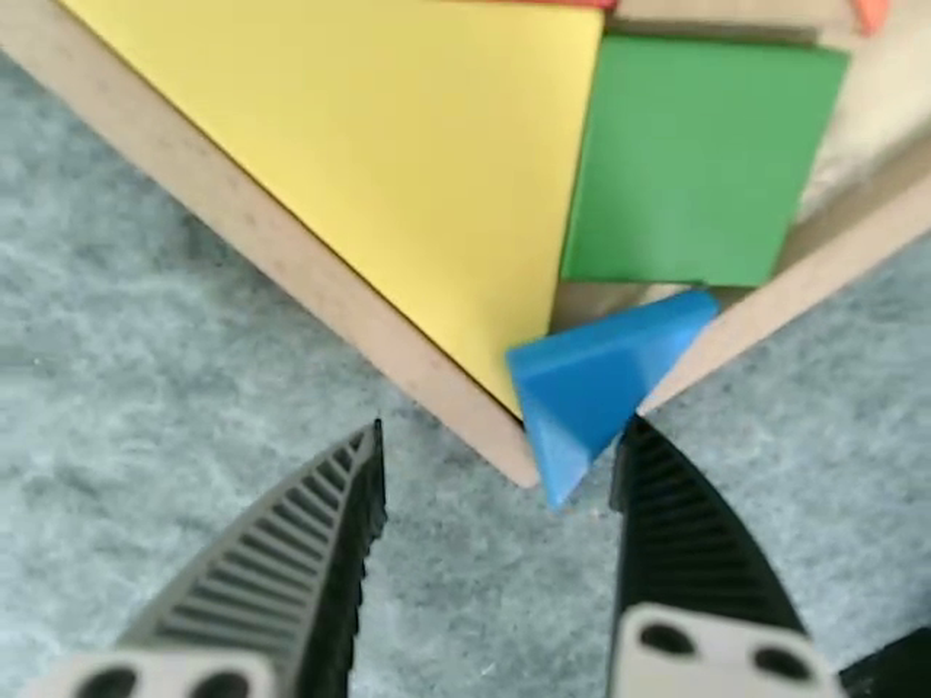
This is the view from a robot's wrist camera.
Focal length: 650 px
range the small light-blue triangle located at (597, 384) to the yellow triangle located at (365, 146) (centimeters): 5.2
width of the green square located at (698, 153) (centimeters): 3.5
